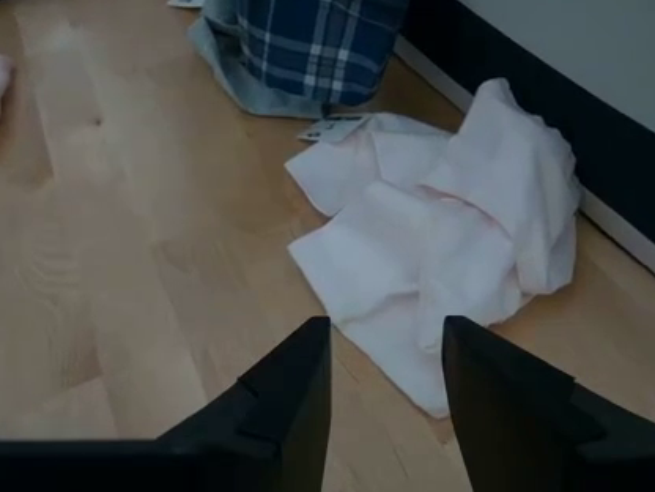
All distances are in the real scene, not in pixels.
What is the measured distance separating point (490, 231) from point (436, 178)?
1.43 inches

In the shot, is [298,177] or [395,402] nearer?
[395,402]

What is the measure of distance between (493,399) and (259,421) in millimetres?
37

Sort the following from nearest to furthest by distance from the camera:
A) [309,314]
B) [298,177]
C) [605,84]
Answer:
[605,84], [309,314], [298,177]

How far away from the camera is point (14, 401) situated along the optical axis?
24.8cm

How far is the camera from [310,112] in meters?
0.363

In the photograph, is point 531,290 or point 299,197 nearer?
point 531,290

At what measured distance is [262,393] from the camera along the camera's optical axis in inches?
2.77

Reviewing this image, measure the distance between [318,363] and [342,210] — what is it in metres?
0.200

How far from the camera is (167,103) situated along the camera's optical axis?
38.4 cm

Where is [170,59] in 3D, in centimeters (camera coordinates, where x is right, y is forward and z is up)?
(-12.8, 41.9, 15.2)

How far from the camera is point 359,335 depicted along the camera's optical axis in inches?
10.02

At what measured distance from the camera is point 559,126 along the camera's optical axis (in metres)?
0.270

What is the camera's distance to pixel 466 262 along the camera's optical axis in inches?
9.06

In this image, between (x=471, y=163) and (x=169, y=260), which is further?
(x=169, y=260)

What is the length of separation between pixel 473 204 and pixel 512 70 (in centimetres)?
9.5

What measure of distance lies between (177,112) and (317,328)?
1.050 ft

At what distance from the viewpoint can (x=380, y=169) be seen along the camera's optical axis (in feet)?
0.887

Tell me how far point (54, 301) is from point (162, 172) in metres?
0.106

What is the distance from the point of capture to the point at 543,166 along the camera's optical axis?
0.780 feet

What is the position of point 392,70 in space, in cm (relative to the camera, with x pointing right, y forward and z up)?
(5.1, 39.6, 13.6)

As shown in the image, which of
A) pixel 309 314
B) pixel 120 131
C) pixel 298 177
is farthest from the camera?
pixel 120 131

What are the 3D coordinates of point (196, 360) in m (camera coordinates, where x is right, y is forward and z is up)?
(-0.066, 0.257, -0.057)
